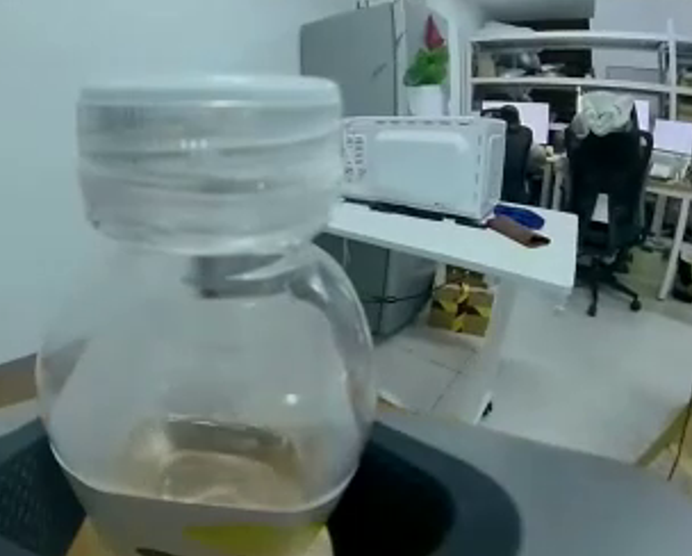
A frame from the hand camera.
What's the distance between the spot at pixel <504, 69> and the spot at pixel <451, 172>?
[a] 3320 millimetres
[b] 5160 millimetres
Answer: a
Estimate the distance from the camera to the spot at pixel <504, 69>.
[a] 4973 millimetres
[b] 3258 millimetres
[c] 7590 millimetres
[d] 2134 millimetres
Answer: b
What is the depth value of the spot at pixel <472, 108>?
[a] 12235 millimetres
[b] 23350 millimetres
[c] 6411 millimetres
[d] 3360 millimetres
Answer: d
How far does the spot at pixel <44, 142> sit from the spot at pixel <426, 96>?
[a] 2483 millimetres
[b] 1160 millimetres
[c] 542 millimetres
Answer: b
How far do you reckon the spot at pixel <92, 58> is from the spot at pixel <472, 108>?
[a] 6243 millimetres
[b] 19850 millimetres
[c] 3501 millimetres
[d] 11132 millimetres
Answer: c
depth of the spot at pixel <44, 142>
[a] 706 millimetres
[b] 1124 millimetres
Answer: a
